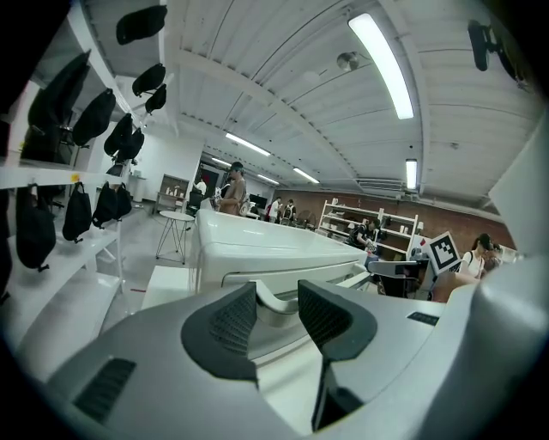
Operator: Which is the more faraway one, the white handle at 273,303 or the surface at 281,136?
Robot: the surface at 281,136
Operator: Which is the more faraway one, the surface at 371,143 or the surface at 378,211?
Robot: the surface at 378,211
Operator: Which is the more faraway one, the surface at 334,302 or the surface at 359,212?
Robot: the surface at 359,212
